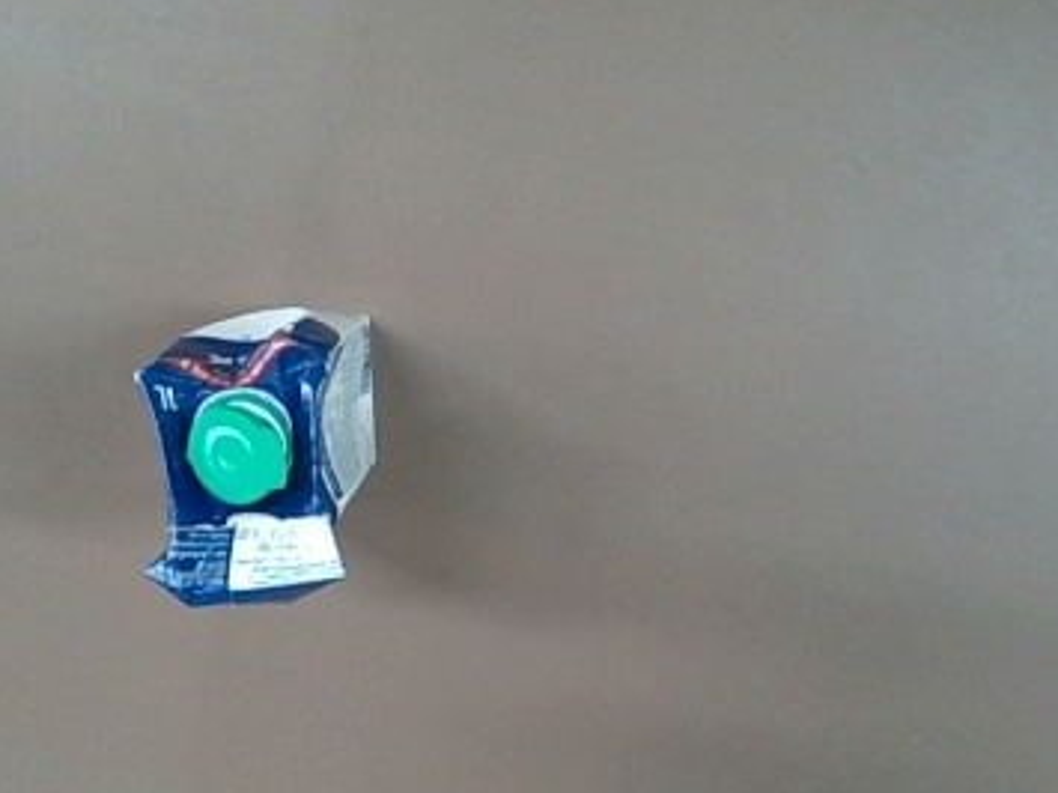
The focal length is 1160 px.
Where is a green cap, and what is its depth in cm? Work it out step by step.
Pixel: (242, 430)
Edges: (239, 392), (239, 505)
Size in the image = 505 - 392 = 113 px
Real size ~ 3.4 cm
Distance from the camera = focal length * real size / size in the image = 1160 * 3.4 / 113 = 34.9 cm
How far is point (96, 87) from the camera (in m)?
0.510
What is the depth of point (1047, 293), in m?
0.522
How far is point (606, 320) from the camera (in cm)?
53.0
